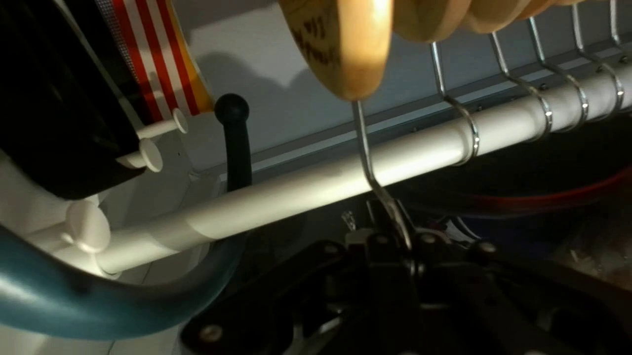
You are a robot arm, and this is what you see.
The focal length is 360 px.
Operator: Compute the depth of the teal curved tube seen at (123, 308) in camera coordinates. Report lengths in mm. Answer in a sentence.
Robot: It's about 110 mm away.
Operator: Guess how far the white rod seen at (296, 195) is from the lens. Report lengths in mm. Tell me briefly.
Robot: Estimated at 212 mm.
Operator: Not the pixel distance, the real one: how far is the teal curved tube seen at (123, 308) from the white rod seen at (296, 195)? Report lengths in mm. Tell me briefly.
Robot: About 116 mm.
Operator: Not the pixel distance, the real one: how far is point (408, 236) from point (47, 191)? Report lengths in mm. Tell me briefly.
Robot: approx 165 mm
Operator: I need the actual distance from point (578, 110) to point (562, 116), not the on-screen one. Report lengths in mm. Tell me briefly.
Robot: Straight line: 9 mm.
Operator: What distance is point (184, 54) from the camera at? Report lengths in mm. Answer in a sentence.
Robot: I'd say 285 mm.
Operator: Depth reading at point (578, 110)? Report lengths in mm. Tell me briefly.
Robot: 198 mm, roughly.
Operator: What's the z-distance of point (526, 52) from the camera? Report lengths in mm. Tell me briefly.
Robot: Estimated at 457 mm.
